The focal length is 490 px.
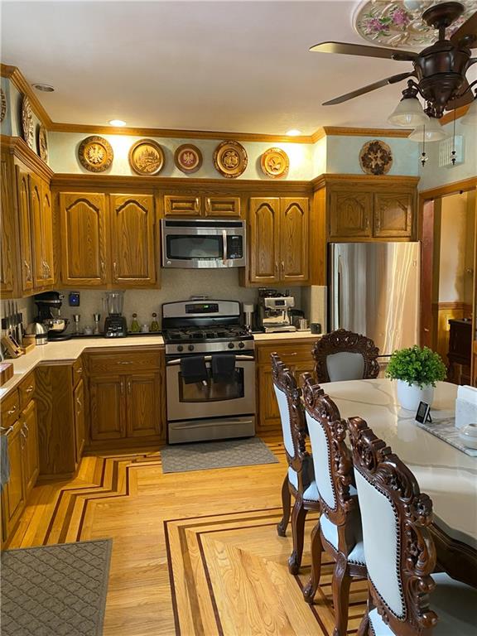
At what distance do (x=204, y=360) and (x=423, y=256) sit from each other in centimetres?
260

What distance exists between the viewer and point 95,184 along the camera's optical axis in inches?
174

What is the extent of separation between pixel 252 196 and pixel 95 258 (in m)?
1.58

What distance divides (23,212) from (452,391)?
3.01 metres

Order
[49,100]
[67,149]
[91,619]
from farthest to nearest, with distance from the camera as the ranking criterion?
[67,149] > [49,100] > [91,619]

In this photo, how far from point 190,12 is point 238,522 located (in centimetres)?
286

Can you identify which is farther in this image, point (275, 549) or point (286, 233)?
point (286, 233)

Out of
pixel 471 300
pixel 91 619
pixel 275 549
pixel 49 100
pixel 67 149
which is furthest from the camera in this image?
pixel 471 300

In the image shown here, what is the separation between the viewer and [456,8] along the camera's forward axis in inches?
74.7

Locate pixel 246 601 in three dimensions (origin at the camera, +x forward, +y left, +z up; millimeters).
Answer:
(2318, -37, -1338)

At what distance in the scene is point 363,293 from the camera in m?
4.52

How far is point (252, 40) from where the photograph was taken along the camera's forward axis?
9.04ft

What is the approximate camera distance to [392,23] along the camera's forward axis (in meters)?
2.54

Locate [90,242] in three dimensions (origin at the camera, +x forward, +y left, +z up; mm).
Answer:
(4438, 1335, 684)

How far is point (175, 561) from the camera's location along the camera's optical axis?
265cm

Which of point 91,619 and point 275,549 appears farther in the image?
point 275,549

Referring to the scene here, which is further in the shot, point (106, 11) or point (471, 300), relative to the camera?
point (471, 300)

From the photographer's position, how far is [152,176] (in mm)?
4504

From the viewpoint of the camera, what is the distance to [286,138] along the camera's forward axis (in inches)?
187

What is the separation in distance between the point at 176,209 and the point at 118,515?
8.82 feet

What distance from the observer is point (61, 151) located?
438 cm

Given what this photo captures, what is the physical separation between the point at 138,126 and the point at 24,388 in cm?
253

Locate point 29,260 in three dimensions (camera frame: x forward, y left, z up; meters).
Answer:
(3.50, 1.49, 0.41)
